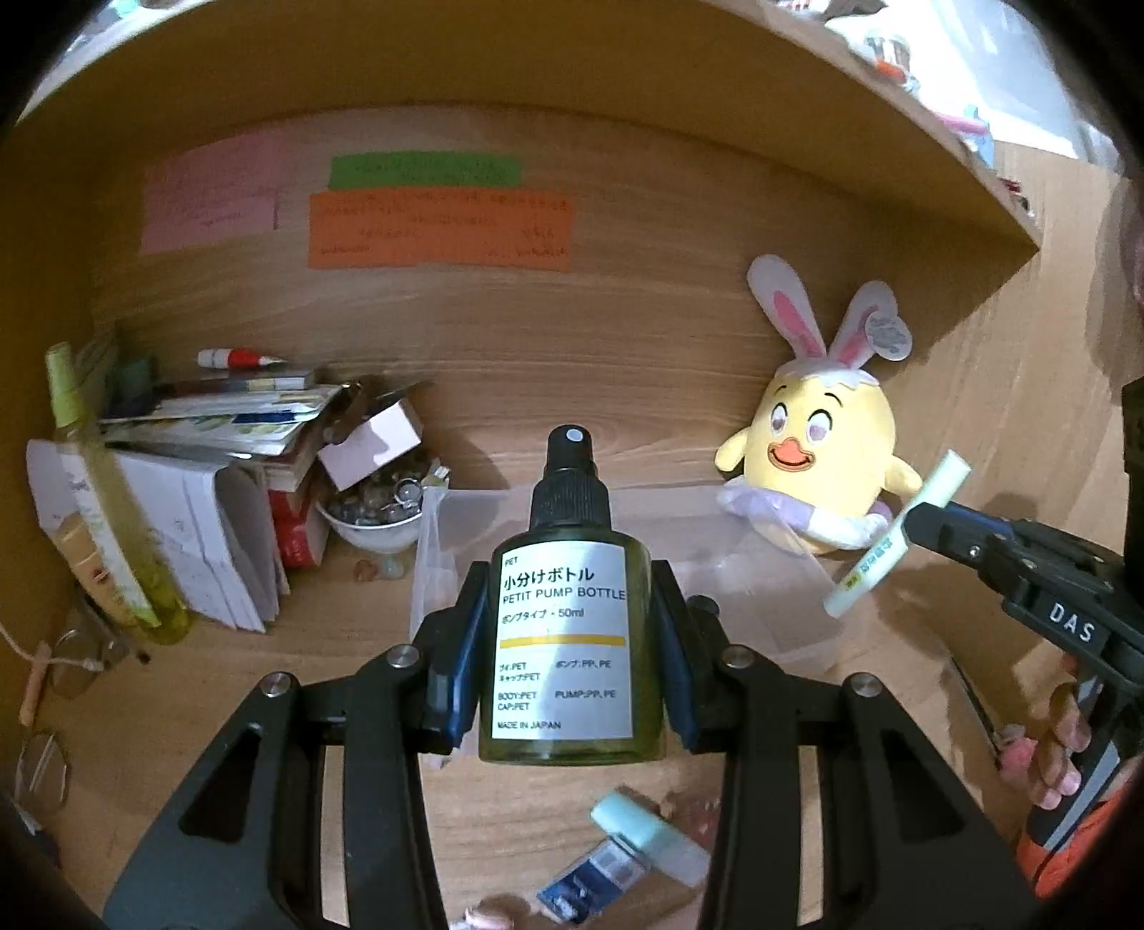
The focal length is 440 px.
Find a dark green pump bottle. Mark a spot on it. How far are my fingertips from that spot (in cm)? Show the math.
Where the fingertips would meet: pixel (570, 576), depth ≈ 13.1 cm
Dark green pump bottle: pixel (570, 692), depth ≈ 7.6 cm
Forward = object depth − fingertip depth = 7.6 − 13.1 = -5.5 cm
Right of the fingertips ≈ 0.0 cm
Down from the fingertips ≈ 0.9 cm
Total distance = √(forward² + right² + down²) = √((-5.5)² + 0.0² + 0.9²) = 5.6 cm
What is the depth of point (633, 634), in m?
0.086
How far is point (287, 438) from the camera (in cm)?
21.4
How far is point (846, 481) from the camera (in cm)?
31.1
